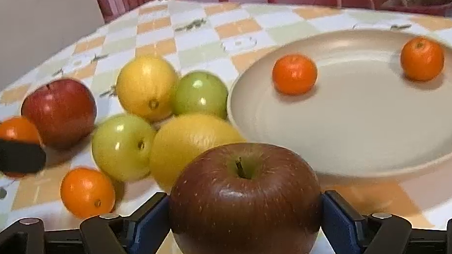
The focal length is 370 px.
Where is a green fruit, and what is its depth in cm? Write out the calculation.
Location: (201, 91)
Edge pixels: (174, 91), (227, 96)
Apparent size = √((227 - 174)² + (96 - 91)²) = 53 px
Real size ≈ 4.1 cm
Depth = focal length × real size / apparent size = 370 × 4.1 / 53 = 28.6 cm
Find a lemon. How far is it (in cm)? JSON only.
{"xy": [146, 81], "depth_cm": 28.6}
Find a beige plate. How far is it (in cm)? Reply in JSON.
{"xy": [364, 120], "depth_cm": 25.8}
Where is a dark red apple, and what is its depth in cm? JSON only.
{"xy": [62, 109], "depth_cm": 28.1}
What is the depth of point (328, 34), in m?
0.335
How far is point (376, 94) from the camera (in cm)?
28.1
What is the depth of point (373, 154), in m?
0.227
